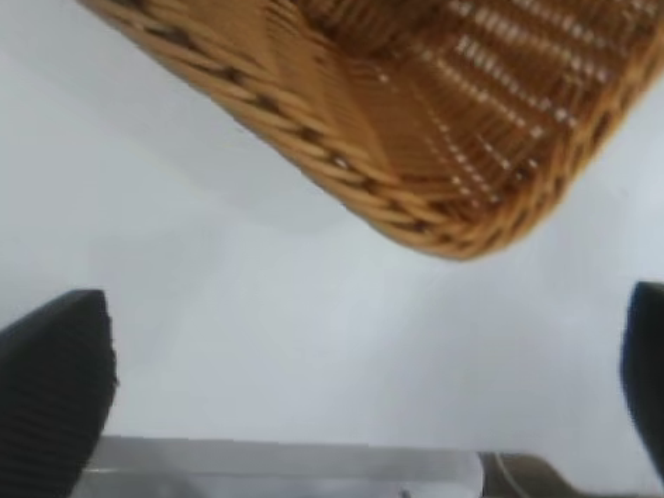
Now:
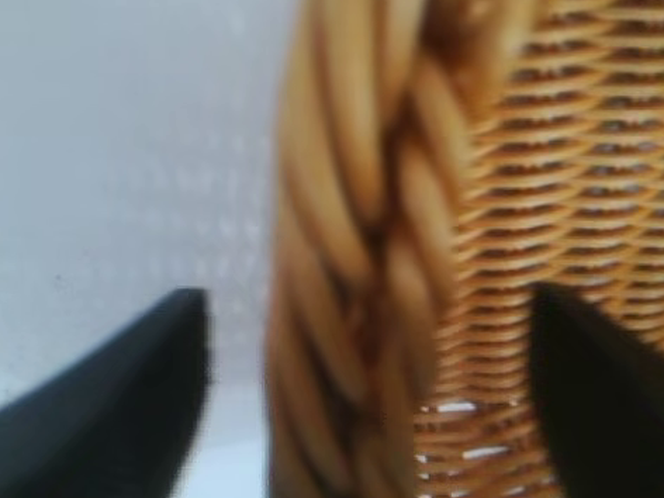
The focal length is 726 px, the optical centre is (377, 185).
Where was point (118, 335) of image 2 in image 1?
on the gripper
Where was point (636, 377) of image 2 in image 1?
on the gripper
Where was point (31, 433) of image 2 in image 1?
on the gripper
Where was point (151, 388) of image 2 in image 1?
on the gripper
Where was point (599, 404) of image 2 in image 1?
on the gripper
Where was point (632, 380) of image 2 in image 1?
on the gripper
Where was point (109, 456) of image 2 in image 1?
on the gripper
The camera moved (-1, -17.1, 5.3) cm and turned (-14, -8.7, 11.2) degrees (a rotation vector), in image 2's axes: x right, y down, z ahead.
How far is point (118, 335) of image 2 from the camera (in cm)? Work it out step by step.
In image 1: it moves with the camera, so can't triangulate
Depth by eye: about 10.0 cm
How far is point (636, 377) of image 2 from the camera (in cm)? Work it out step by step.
In image 1: it moves with the camera, so can't triangulate
Depth by eye: about 8.7 cm
